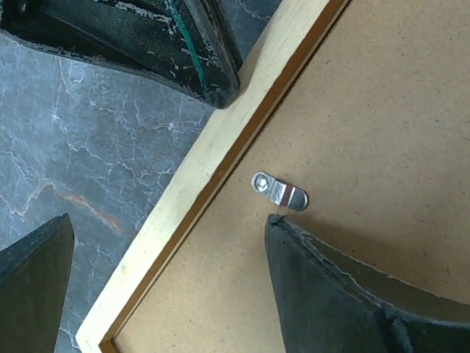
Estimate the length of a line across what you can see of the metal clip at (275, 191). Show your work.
Actual span ~ 2.3 cm
Endpoints: (251, 180), (307, 205)
Apparent span = sqrt((307 - 251)**2 + (205 - 180)**2) = 61 px
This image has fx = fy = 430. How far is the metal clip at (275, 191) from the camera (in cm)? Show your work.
Depth = focal length * actual span / apparent span = 430 * 2.3 / 61 = 16.2 cm
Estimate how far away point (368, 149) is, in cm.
13.1
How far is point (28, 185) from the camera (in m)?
0.294
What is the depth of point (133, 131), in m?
0.219
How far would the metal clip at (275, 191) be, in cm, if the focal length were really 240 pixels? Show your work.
Depth = focal length * actual span / apparent span = 240 * 2.3 / 61 = 9.0 cm
